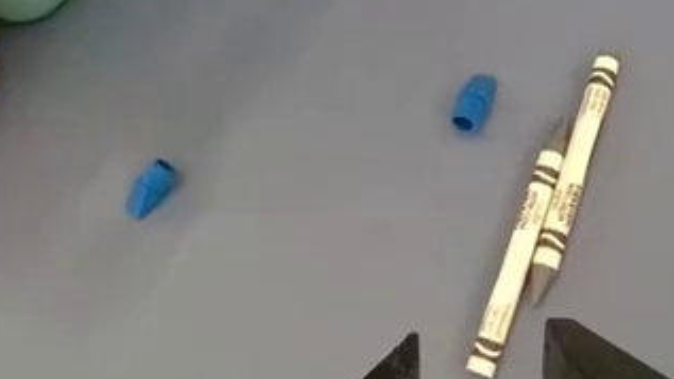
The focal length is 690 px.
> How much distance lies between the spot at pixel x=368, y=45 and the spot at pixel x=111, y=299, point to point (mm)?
Approximately 137 millimetres.
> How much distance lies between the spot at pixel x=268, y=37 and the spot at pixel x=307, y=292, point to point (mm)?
Approximately 109 millimetres.
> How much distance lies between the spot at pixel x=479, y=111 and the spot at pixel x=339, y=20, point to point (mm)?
Approximately 76 millimetres.
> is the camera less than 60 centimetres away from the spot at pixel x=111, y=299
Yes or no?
Yes.
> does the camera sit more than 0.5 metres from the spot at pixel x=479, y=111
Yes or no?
No.
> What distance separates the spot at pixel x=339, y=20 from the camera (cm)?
The spot at pixel x=339, y=20 sits about 28.0 centimetres away.
